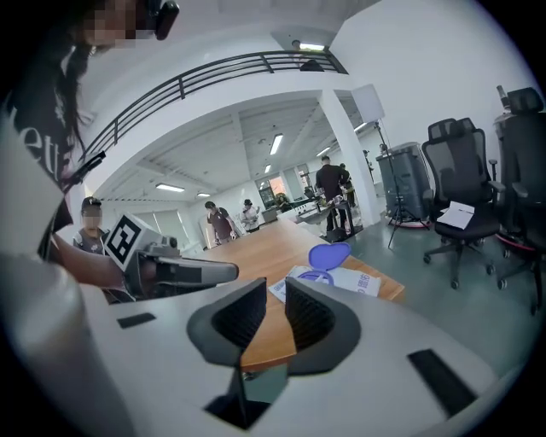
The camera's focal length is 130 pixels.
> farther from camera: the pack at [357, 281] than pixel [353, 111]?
No
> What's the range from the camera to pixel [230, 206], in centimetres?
It's 532.6 cm away.
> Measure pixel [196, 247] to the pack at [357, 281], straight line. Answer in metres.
5.644 m
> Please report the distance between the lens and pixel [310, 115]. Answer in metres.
2.769 m or so.
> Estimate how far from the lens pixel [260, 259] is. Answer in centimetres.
52.1 cm or so.
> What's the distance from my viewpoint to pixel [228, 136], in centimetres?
254.3 cm or so.
